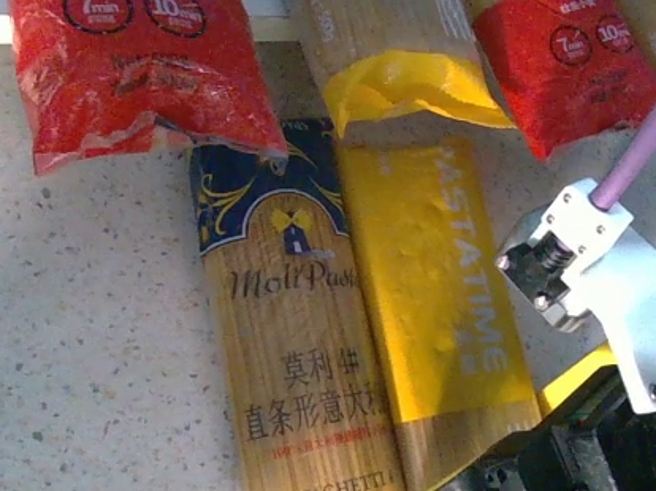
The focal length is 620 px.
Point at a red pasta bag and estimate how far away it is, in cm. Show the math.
Location: (135, 59)
Edge pixels: (15, 55), (251, 39)
Size in the image = sqrt((251 - 15)^2 + (55 - 39)^2) = 237 px
Physical size: about 7.8 cm
Distance = focal length * physical size / size in the image = 620 * 7.8 / 237 = 20.4 cm
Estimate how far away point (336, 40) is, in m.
0.24
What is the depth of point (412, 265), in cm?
29.3
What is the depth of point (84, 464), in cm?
24.2
